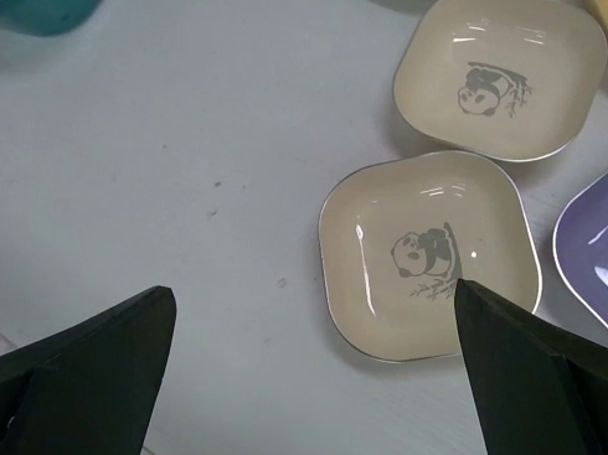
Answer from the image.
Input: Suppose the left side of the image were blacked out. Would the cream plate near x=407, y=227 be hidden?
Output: no
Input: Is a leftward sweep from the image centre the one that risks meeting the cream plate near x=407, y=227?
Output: no
